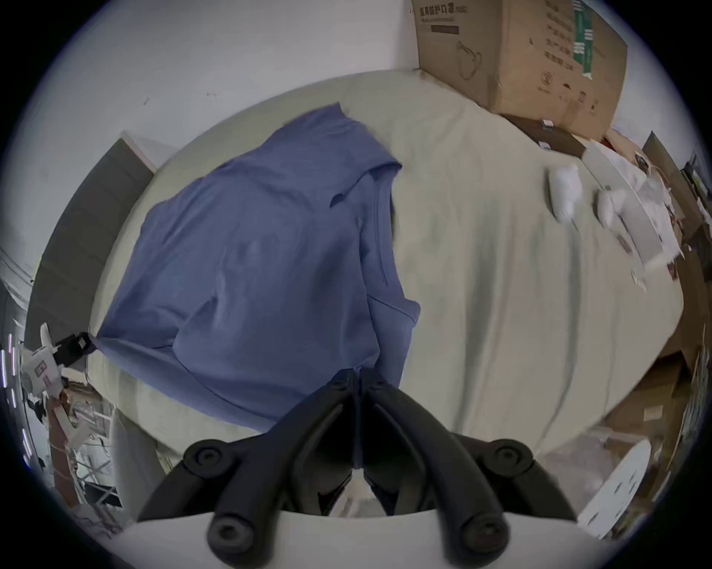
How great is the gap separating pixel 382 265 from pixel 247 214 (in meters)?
0.23

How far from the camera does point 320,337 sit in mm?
186

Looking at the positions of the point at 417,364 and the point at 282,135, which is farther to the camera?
the point at 282,135

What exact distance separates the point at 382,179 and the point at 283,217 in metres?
0.14

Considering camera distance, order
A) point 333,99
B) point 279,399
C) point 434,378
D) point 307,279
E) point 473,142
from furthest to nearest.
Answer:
1. point 333,99
2. point 473,142
3. point 307,279
4. point 279,399
5. point 434,378

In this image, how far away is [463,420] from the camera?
12.8cm

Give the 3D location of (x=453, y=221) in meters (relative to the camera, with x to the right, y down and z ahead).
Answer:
(0.103, -0.067, 0.201)

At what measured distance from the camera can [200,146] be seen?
557 mm

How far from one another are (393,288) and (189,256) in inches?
12.97

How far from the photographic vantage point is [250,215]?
0.28m

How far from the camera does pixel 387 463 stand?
0.210 ft

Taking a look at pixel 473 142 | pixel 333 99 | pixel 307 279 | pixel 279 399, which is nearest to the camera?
pixel 279 399

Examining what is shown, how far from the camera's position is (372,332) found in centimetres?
17.4

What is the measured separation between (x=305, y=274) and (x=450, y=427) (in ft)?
0.65

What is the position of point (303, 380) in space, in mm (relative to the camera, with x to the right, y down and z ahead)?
(-47, 86, 173)

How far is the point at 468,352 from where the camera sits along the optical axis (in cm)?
15.0

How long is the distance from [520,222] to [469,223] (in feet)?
0.23

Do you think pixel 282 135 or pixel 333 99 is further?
pixel 333 99

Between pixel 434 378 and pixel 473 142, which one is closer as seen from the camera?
pixel 434 378

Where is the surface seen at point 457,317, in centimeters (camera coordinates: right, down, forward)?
(8.5, 2.7, 16.3)

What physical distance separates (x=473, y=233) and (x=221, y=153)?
625mm

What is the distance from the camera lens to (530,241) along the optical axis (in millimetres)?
178

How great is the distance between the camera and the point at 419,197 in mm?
221
